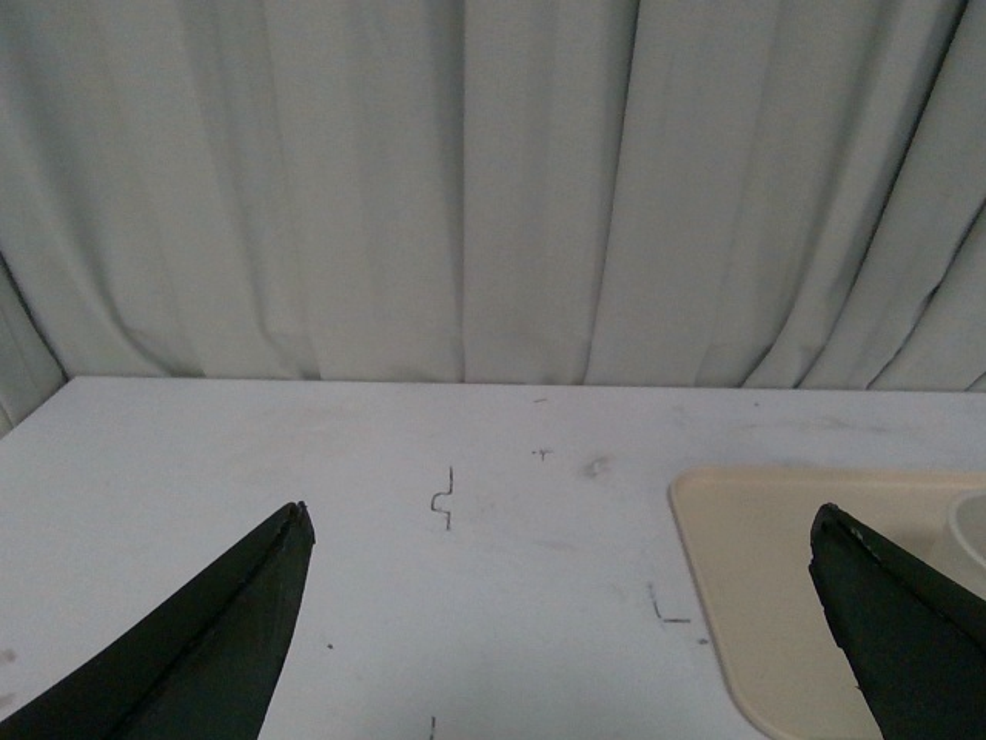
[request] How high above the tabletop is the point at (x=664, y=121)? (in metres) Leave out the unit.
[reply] 0.253
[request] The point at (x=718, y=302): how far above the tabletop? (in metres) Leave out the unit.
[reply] 0.101
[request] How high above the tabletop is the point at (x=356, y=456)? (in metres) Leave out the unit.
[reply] 0.000
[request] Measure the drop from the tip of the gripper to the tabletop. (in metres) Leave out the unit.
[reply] 0.250
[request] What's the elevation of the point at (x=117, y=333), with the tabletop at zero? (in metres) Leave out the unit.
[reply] 0.060
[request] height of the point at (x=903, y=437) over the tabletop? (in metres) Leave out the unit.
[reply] 0.000
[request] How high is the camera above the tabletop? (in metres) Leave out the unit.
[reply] 0.320
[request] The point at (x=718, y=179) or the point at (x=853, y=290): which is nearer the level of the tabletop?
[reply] point at (x=853, y=290)
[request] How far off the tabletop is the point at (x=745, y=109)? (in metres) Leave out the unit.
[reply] 0.262
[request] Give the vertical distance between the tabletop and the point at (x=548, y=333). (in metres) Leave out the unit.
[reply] 0.068
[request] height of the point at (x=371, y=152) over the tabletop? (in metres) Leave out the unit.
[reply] 0.227
